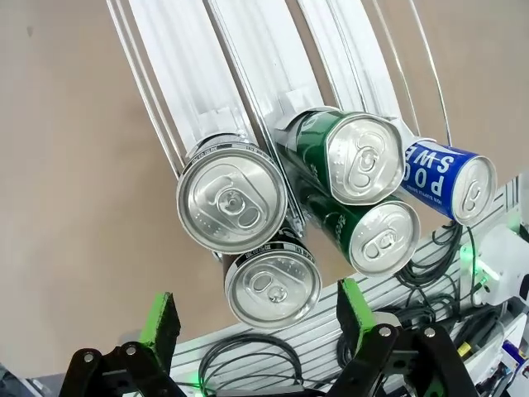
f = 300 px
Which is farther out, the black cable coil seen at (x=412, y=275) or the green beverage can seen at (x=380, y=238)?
The black cable coil

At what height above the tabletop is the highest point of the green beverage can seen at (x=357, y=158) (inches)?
5.5 inches

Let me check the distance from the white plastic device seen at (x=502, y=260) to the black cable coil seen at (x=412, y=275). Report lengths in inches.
8.8 inches

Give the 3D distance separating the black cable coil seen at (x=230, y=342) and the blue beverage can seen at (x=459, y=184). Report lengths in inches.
18.8 inches

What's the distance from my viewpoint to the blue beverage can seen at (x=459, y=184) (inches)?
6.7 inches

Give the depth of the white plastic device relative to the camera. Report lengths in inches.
19.3 inches

